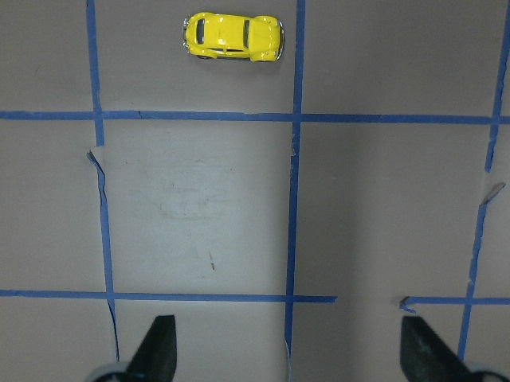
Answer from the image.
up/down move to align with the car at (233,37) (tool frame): up: 197 millimeters
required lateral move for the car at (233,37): left
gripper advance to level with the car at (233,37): 266 millimeters
